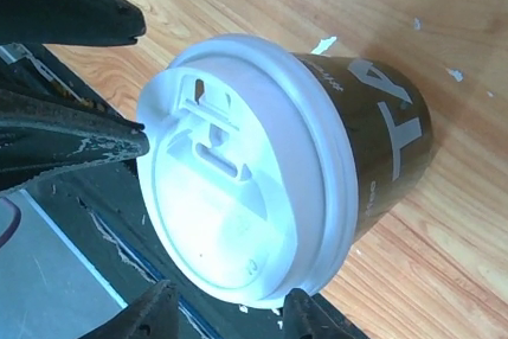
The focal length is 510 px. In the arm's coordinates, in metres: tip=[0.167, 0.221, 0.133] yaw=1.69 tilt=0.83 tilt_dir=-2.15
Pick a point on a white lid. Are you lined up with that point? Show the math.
White lid: at (252, 216)
Going straight down, the gripper lands at: (255, 277)
Offset right in the image ≈ -0.002 m
Offset up in the image ≈ 0.019 m
Image right, in the arm's axes = (cos(yaw), sin(yaw)) = (cos(1.69), sin(1.69)) = (-0.119, 0.993)
Image up, in the arm's axes = (-sin(yaw), cos(yaw)) = (-0.993, -0.119)
Move = offset right × image right + offset up × image up = -0.002 × (-0.119, 0.993) + 0.019 × (-0.993, -0.119) = (-0.019, -0.004) m
Goal = tip + move = (0.167, 0.221) + (-0.019, -0.004) = (0.148, 0.217) m
Length of the move = √((-0.019)² + (-0.004)²) = 0.019 m
Lined up (within 0.02 m)? 0.019 < 0.02, so yes
